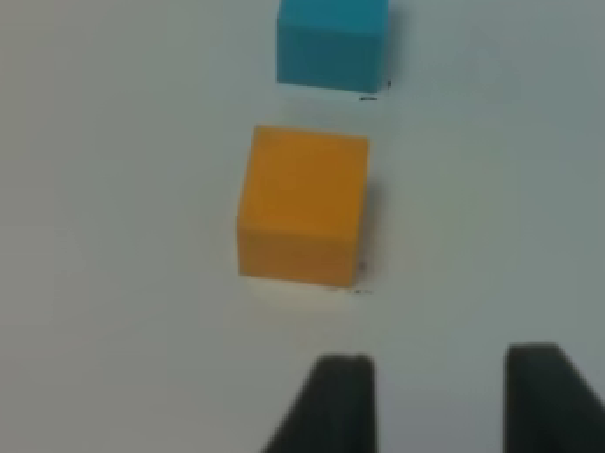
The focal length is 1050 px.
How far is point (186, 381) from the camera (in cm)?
35.2
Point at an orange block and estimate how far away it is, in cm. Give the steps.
Pixel: (307, 176)
Edge pixels: (292, 280), (310, 132)
Apparent size = sqrt((310 - 292)^2 + (280 - 132)^2) = 149 px
True size: about 5.2 cm
Depth = focal length * true size / apparent size = 1050 * 5.2 / 149 = 36.6 cm
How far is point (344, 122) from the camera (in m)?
0.416
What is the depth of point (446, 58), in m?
0.437
